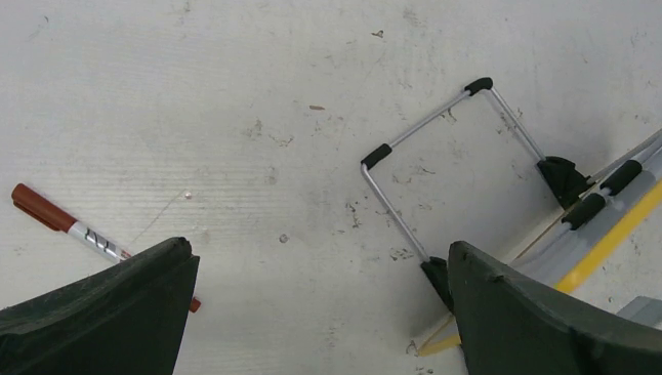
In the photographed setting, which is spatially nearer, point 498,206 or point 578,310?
point 578,310

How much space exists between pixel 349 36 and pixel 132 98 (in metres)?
0.184

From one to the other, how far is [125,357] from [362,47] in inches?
13.21

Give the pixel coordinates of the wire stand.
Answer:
(377, 157)

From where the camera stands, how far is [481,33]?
1.404ft

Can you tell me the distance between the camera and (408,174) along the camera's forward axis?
15.12 inches

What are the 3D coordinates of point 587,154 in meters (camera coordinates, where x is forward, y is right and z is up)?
(0.450, 0.262, 0.034)

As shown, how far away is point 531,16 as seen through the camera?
0.450 meters

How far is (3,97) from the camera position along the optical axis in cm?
29.8

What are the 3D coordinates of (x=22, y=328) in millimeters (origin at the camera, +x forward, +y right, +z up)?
(73, -52, -24)

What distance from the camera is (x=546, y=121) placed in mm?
439

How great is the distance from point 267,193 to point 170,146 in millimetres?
79

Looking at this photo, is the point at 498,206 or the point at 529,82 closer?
the point at 498,206

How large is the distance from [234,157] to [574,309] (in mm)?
286

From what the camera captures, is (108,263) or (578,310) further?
(108,263)

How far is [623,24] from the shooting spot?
0.490m

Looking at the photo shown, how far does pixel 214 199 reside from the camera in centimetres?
33.2

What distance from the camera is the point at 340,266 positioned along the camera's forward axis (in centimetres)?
35.5

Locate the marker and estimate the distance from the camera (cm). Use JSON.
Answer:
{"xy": [66, 221], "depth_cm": 29.4}
